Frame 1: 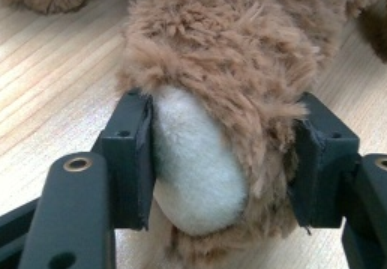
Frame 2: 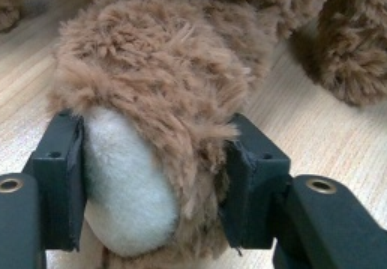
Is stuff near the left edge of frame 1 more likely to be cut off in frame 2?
Yes.
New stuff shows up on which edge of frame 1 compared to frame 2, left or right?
Left.
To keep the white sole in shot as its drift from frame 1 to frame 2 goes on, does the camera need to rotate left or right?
Left.
